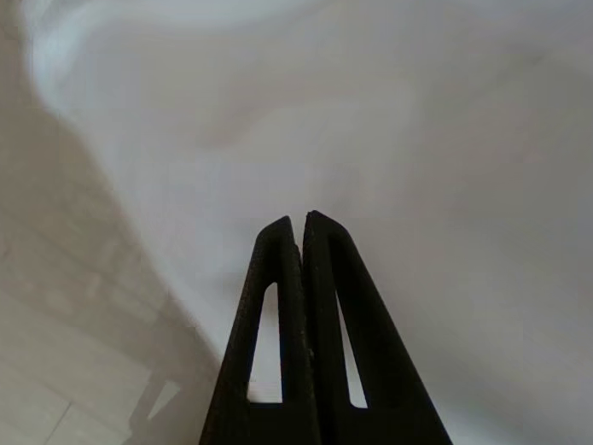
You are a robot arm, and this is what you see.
The depth of the surface at (0, 51) is 62.1 centimeters.
The distance of the surface at (8, 20) from the surface at (0, 51) is about 3.5 centimeters.
Along the camera's viewing axis, the surface at (38, 370) is 76.1 centimeters out.
The distance from the camera to the surface at (187, 371) is 74.2 centimeters.
Looking at the surface at (8, 20) and the surface at (150, 328), what sits nearer the lens is the surface at (8, 20).
The z-distance from the camera to the surface at (95, 396) is 76.5 centimeters.
Going straight from the surface at (38, 370) to the surface at (150, 328) covers 19.1 centimeters.
